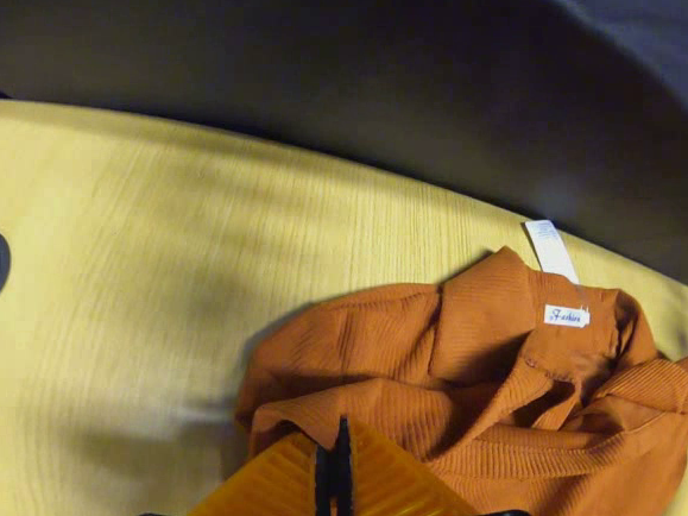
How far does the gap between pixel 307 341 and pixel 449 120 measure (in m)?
0.165

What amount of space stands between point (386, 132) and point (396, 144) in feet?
0.050

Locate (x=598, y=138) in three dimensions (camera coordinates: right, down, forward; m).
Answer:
(0.157, -0.085, 0.187)

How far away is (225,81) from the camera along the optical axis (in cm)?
19.7

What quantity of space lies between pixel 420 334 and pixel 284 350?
0.245ft

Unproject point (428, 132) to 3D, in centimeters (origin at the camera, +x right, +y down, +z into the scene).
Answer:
(5.4, -9.1, 22.6)

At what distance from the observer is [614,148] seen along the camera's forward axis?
7.46 inches

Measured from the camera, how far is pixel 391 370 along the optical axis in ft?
0.609

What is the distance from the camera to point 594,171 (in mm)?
223

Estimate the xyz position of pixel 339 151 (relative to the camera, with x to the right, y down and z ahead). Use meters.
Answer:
(-0.003, -0.086, 0.262)

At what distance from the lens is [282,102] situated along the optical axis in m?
0.216

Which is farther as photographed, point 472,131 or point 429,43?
point 472,131

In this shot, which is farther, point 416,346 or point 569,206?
point 569,206

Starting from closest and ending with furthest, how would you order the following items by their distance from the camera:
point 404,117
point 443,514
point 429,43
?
point 443,514
point 429,43
point 404,117

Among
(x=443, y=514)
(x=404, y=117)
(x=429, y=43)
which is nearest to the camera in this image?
(x=443, y=514)

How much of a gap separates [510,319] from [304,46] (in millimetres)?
207

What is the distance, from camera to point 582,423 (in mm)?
201

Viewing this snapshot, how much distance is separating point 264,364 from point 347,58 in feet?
0.578

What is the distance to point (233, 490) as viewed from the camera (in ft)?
0.280

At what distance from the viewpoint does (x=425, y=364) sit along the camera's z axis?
0.626 ft

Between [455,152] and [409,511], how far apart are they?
0.236m

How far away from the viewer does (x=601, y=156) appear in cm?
20.4
